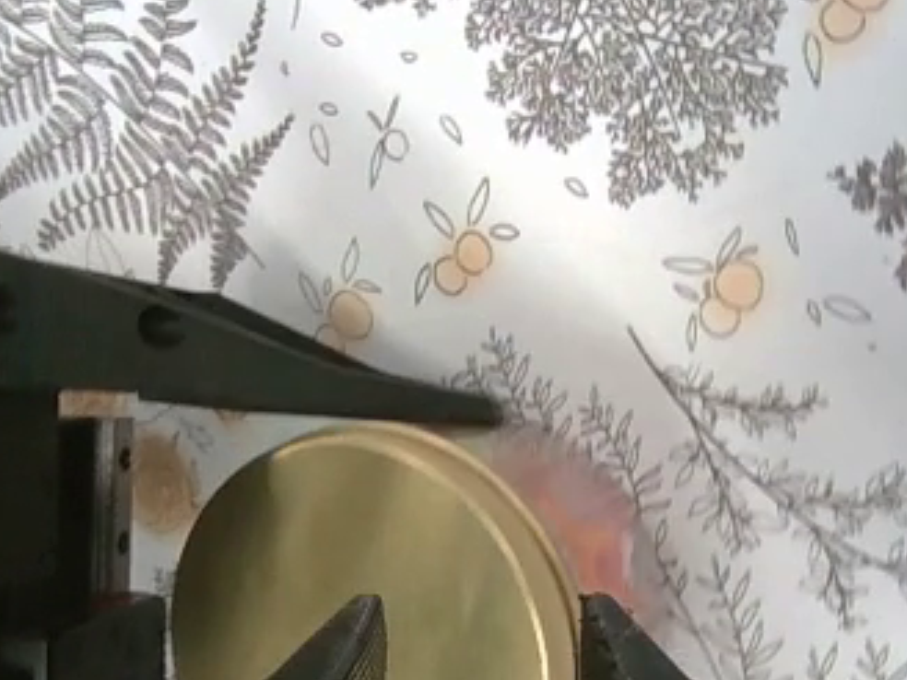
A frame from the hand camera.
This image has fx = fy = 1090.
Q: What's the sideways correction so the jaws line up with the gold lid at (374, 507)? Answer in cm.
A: Left 1.9 cm
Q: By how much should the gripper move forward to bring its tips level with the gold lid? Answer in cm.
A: 3.6 cm
